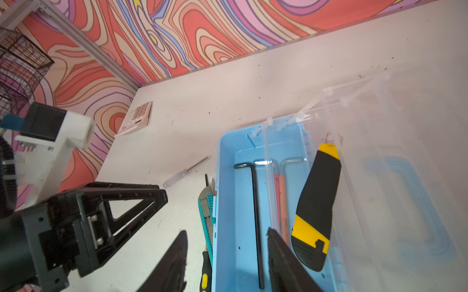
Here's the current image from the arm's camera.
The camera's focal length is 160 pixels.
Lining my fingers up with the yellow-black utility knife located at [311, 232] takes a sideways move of 4.0 in to the right.
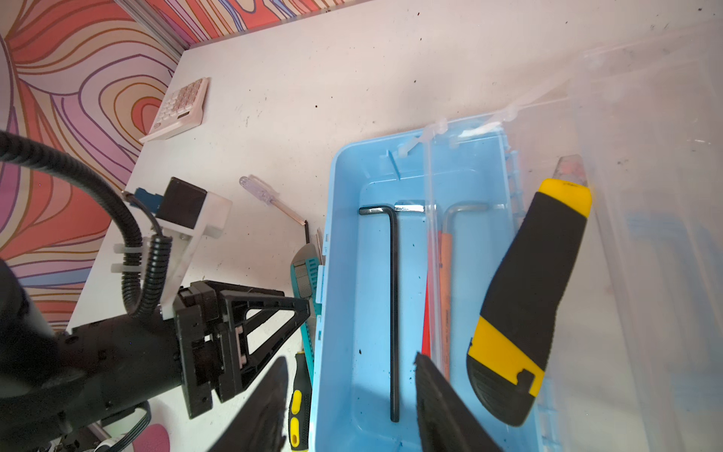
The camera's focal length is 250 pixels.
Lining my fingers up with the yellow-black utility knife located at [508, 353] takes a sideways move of 3.7 in to the right.
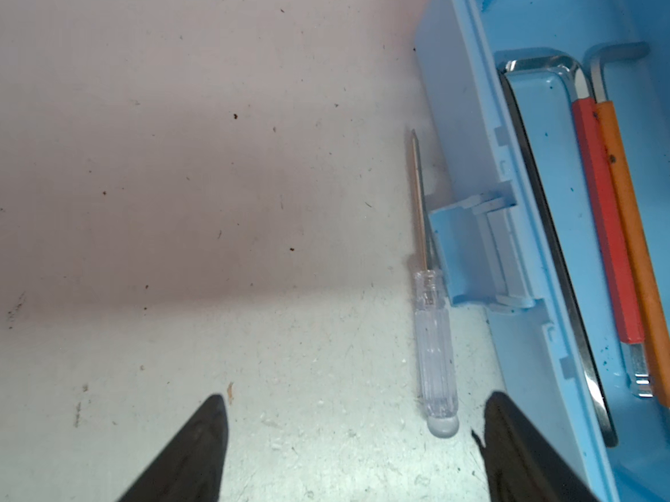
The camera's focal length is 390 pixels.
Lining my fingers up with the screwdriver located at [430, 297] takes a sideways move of 1.6 in to the right.
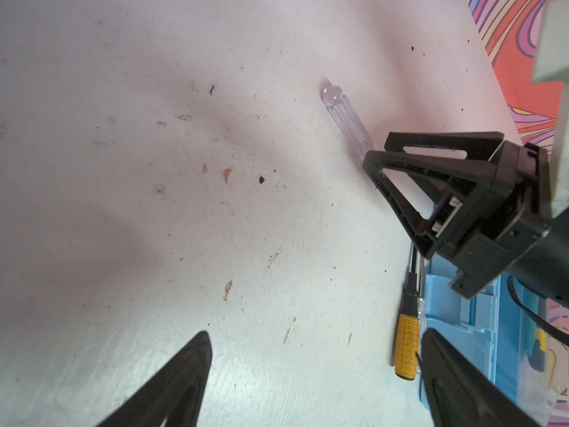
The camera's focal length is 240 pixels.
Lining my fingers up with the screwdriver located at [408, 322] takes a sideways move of 3.9 in to the right.
